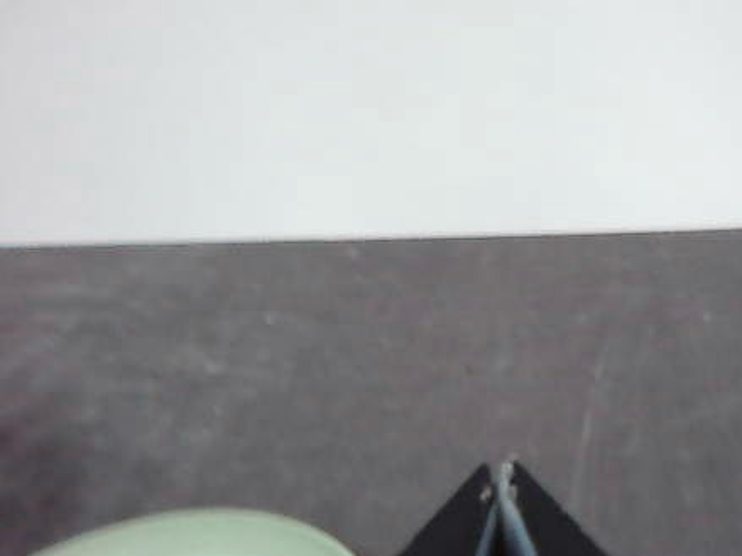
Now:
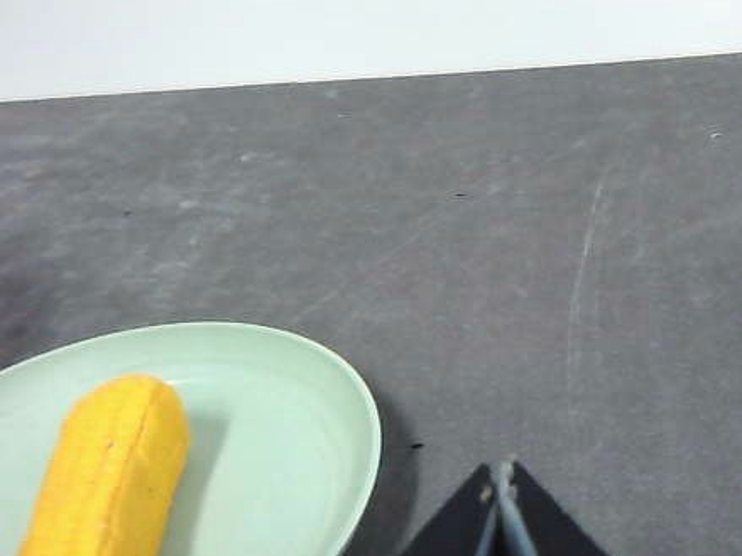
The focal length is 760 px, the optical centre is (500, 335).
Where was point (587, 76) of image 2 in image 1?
[589, 246]
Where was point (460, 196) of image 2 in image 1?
[469, 371]
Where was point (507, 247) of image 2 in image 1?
[512, 430]
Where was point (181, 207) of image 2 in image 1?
[208, 371]
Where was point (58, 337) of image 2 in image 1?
[86, 511]
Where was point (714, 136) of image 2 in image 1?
[705, 317]
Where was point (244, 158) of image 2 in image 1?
[268, 319]
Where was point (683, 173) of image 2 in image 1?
[677, 356]
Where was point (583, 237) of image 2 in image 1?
[583, 422]
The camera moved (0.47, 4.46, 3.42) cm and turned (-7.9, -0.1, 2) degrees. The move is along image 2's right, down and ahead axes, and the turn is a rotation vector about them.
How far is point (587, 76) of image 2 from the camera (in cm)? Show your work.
Match in image 1: (589, 246)
Lens distortion: small
Corrected for the turn = (589, 246) rotated by (7.9, 0.1, -2) degrees = (588, 134)
Shift in y = 134 − 76 = 58 px
Pixels from centre = 134 − 335 = -201 px
Depth = (focal length × move down − pixels from centre × move ahead) ÷ shift = (760 × 4.46 − (-201) × 3.42) ÷ 58 = (3389.6 − (-687.42)) ÷ 58 = 4077.02 ÷ 58 = 70.3 cm
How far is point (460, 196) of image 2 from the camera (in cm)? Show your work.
Match in image 1: (469, 371)
Lens distortion: small
Corrected for the turn = (469, 371) rotated by (7.9, 0.1, -2) degrees = (470, 267)
Shift in y = 267 − 196 = 71 px
Pixels from centre = 267 − 335 = -68 px
Depth = (focal length × move down − pixels from centre × move ahead) ÷ shift = (760 × 4.46 − (-68) × 3.42) ÷ 71 = (3389.6 − (-232.56)) ÷ 71 = 3622.16 ÷ 71 = 51.0 cm
